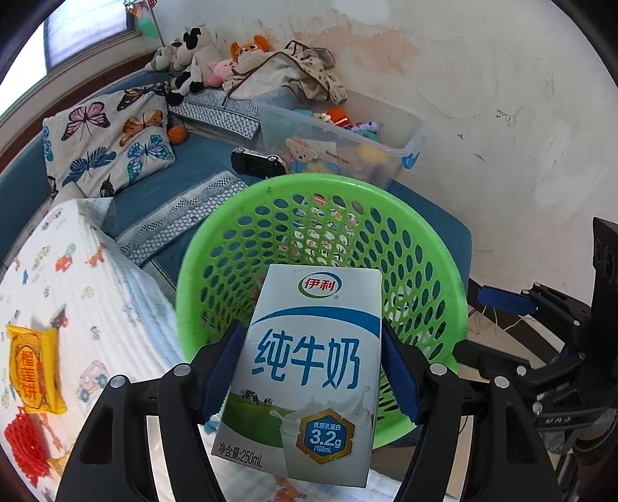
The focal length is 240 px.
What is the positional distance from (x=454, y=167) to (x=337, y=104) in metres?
0.433

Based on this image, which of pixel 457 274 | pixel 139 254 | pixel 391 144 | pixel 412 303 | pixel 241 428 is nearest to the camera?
pixel 241 428

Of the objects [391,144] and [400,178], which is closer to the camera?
[391,144]

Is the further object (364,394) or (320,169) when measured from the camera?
(320,169)

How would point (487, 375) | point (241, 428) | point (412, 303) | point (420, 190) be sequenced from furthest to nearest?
point (420, 190), point (412, 303), point (487, 375), point (241, 428)

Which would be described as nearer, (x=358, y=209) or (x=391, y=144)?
(x=358, y=209)

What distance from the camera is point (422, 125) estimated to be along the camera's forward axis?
568 mm

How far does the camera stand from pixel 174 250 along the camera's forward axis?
549 mm

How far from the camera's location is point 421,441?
0.045 m

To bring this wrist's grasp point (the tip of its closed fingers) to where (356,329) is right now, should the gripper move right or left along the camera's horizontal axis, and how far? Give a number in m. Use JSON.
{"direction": "right", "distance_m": 0.022}

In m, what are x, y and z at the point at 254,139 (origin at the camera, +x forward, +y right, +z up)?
(0.690, -0.176, 0.401)

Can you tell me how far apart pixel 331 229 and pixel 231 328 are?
0.233 m

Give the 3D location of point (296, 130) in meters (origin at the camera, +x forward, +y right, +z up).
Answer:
(0.537, -0.029, 0.335)

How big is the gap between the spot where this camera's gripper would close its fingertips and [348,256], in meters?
0.225

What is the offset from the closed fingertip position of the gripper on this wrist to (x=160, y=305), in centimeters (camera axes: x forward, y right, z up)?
(5.0, -13.2, -0.3)

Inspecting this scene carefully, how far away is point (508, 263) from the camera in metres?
0.693

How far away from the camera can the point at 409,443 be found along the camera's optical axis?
0.374m

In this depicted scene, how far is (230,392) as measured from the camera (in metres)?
0.085

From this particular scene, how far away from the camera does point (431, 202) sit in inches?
29.14

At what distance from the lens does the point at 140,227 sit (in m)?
0.581

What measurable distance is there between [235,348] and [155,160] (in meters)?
0.893

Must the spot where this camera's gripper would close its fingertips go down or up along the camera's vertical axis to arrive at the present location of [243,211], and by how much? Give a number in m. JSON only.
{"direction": "up", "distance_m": 0.088}

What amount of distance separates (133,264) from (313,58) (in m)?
0.752

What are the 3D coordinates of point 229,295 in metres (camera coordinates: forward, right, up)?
(0.273, -0.094, -0.040)

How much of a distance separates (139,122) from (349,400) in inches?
42.84

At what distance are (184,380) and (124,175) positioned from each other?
0.907 meters

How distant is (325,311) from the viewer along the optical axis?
4.33 inches
